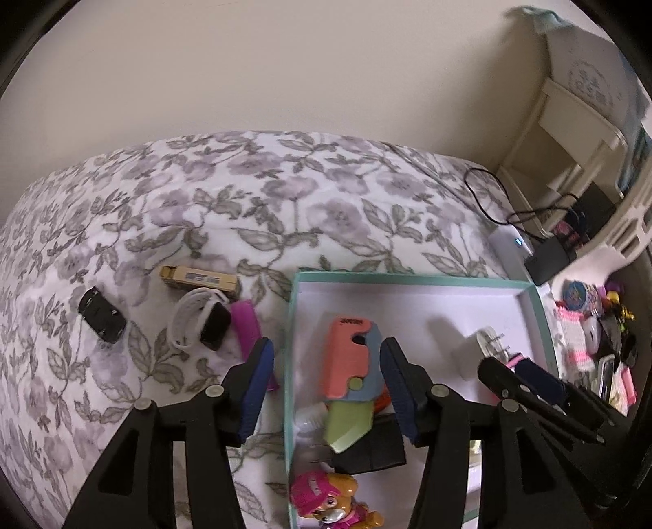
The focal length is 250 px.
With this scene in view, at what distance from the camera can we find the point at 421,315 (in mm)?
230

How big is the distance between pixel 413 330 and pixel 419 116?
15.96 inches

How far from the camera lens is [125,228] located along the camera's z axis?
9.44 inches

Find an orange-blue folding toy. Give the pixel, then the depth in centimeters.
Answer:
(351, 358), 17.1 centimeters

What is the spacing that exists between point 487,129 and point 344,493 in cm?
63.1

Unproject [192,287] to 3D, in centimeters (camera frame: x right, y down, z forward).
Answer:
(-12.2, 0.7, 20.8)

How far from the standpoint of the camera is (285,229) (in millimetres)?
264

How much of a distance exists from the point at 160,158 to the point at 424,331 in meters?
0.459

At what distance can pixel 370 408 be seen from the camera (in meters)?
0.150

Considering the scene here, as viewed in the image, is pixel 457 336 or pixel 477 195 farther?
pixel 477 195

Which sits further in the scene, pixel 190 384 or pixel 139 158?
pixel 139 158

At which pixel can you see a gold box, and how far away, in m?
[200, 279], 0.203 m

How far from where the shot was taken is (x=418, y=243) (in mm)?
280

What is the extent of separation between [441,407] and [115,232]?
1.203 ft

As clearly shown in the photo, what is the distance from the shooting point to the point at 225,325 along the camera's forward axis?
0.648 ft

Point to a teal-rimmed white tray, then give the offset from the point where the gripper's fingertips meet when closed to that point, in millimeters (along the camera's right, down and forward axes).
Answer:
(530,301), offset (262, -7, 110)

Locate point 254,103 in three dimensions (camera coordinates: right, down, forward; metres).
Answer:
(-0.122, -0.307, 0.344)

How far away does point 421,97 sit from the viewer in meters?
0.346

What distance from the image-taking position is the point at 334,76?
318 mm

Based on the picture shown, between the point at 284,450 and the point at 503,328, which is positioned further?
the point at 503,328

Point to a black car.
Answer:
(102,313)
